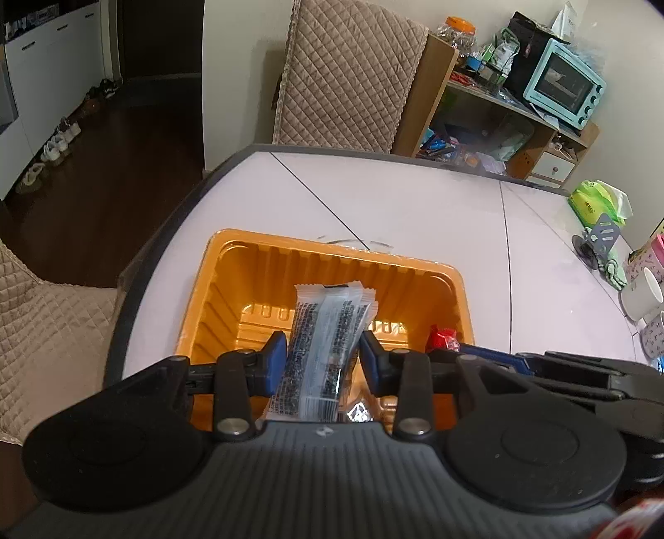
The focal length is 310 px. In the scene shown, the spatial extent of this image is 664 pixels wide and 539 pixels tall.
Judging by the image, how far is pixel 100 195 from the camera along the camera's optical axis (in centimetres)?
124.5

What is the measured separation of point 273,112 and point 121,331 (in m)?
1.18

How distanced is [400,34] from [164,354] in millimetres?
1027

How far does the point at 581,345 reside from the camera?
32.2 cm

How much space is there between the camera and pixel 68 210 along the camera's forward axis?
1151mm

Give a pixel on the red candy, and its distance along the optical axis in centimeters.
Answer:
[443, 338], 17.2 centimeters

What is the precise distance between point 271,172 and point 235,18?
89.8 centimetres

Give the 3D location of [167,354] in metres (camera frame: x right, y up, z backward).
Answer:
(-0.134, -0.079, -0.232)

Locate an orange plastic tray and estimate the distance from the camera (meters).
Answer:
(232, 265), 0.236 meters

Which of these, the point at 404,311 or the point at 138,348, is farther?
the point at 404,311

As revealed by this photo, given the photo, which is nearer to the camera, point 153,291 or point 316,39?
point 153,291

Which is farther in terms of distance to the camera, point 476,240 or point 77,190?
point 77,190

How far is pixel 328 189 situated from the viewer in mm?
395

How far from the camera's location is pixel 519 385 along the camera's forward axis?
2.74 inches

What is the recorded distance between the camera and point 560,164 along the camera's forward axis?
1030mm

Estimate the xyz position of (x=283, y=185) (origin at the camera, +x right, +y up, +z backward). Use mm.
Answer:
(-51, 97, -383)

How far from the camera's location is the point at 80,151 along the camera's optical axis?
1.42 meters

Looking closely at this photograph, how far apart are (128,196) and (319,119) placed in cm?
100.0

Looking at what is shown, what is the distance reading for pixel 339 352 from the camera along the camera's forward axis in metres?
0.14

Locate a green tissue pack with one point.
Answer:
(597, 199)
